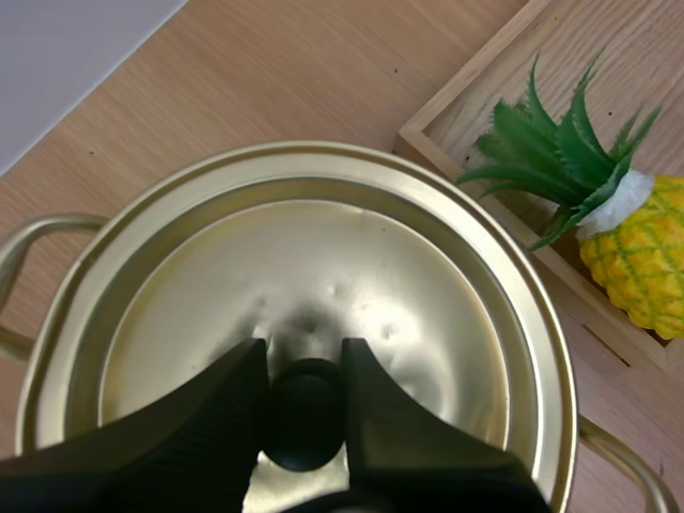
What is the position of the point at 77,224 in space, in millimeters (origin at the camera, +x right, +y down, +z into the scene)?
(-89, -8, 136)

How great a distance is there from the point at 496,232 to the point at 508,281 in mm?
17

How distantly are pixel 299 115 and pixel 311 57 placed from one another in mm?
35

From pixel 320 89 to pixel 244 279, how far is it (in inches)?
5.18

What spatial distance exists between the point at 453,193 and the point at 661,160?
0.142 m

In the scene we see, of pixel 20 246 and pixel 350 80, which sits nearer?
pixel 20 246

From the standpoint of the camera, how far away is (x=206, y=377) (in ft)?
0.324

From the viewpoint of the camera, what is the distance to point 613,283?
0.167 m

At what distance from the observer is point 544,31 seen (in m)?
0.218

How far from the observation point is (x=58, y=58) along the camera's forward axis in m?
0.234

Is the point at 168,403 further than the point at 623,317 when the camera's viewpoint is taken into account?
No

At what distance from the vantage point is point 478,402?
13.8cm

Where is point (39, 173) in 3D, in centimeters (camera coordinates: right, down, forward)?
(-16.9, -4.2, 22.7)

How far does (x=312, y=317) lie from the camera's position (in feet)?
0.466

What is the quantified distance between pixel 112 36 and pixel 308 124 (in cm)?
12.3

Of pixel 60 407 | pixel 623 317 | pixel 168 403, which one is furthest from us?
pixel 623 317

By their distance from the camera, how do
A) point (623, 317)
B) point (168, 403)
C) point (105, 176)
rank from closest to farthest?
point (168, 403), point (623, 317), point (105, 176)

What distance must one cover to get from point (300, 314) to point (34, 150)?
19.5 cm

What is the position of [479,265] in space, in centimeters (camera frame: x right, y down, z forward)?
(4.4, 0.5, 14.0)

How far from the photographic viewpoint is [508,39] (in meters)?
0.203

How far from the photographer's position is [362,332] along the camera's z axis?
14.1 cm

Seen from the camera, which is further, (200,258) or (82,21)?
(82,21)

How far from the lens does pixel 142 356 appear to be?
0.460 ft
